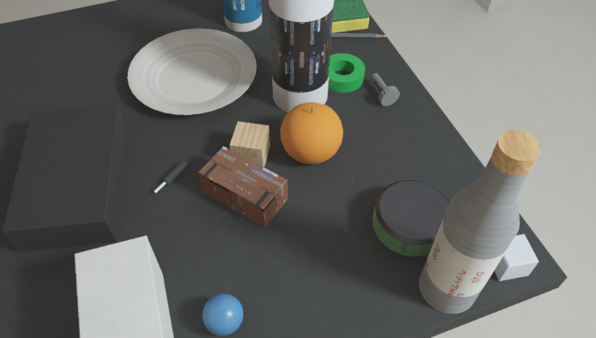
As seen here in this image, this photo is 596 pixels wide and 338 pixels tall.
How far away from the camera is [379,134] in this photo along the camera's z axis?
2.302ft

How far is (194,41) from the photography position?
796mm

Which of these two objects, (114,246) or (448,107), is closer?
(114,246)

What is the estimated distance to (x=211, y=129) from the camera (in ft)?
2.312

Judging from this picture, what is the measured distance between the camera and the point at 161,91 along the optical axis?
29.20 inches

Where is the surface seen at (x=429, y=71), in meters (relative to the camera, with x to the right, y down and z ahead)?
(0.530, -0.394, 2.161)

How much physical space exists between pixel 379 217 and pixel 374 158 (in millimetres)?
116

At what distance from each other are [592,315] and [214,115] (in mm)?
1343

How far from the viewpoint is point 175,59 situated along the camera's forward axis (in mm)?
784

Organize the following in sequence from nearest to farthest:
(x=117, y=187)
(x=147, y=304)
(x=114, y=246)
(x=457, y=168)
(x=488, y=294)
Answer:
(x=147, y=304) < (x=114, y=246) < (x=488, y=294) < (x=117, y=187) < (x=457, y=168)

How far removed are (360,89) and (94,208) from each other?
0.388 metres

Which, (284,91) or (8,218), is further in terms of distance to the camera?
(284,91)

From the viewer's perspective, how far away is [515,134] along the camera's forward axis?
392mm

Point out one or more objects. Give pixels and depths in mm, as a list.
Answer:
- box [244,186]: 599 mm
- cube [251,141]: 641 mm

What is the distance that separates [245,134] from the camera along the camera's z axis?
0.647 m

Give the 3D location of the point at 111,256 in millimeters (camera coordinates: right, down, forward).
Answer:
(-173, 81, 497)

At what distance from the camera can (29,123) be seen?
648mm

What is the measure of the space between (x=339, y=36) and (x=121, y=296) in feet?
1.695
